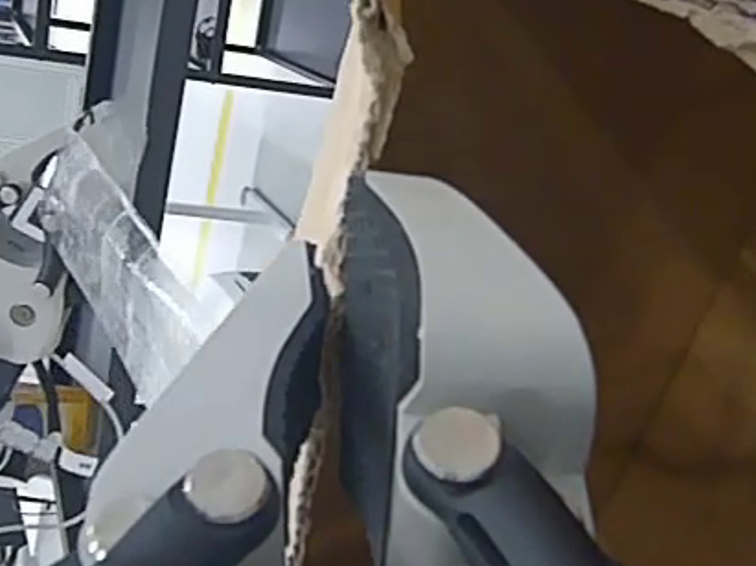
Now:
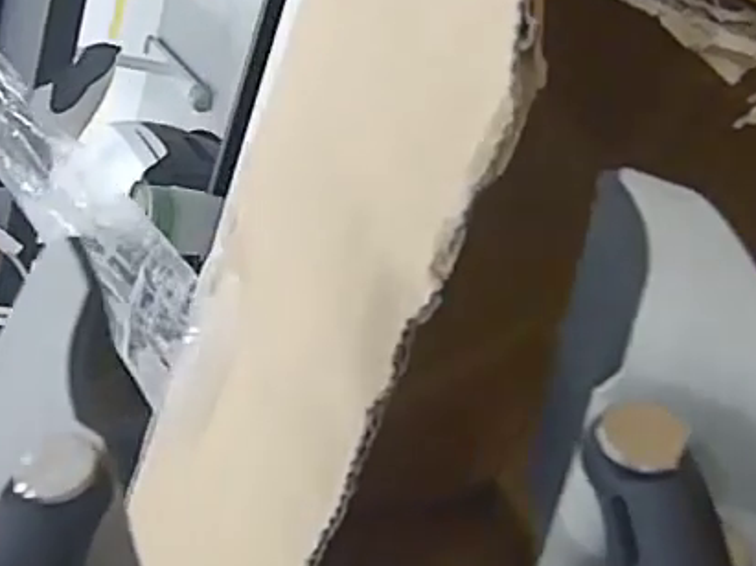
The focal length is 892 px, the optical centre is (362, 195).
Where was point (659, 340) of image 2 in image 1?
moved
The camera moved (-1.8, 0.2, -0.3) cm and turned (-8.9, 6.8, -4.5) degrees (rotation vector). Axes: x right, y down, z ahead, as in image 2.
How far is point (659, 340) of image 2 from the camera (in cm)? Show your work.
Match in image 1: it moved, so can't triangulate
Estimated depth ~ 8.9 cm
